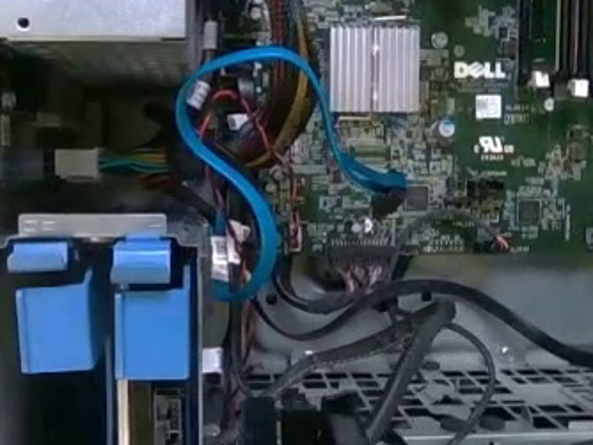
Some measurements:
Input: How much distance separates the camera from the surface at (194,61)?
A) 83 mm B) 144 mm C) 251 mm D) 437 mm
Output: C) 251 mm
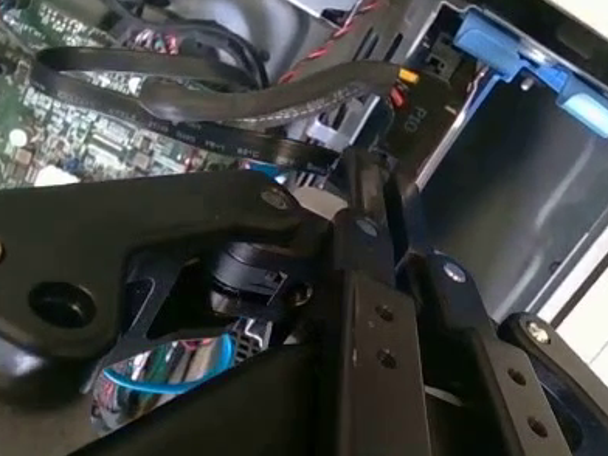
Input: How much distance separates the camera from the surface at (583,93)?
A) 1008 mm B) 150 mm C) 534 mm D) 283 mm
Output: B) 150 mm
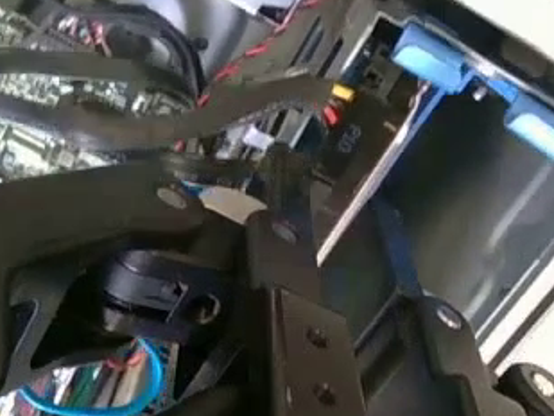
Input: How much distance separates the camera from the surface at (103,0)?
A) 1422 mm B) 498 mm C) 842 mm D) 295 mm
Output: D) 295 mm
